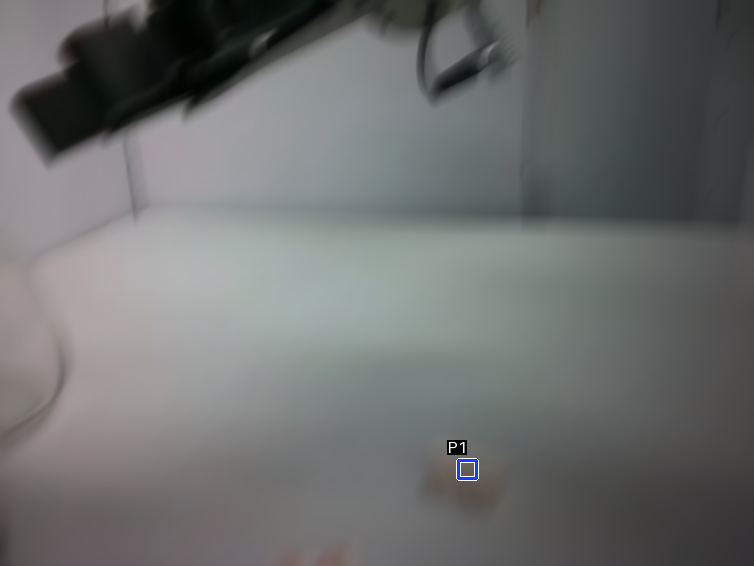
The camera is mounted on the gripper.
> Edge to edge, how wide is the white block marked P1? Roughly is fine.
18 millimeters
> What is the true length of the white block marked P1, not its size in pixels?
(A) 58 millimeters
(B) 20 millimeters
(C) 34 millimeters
C
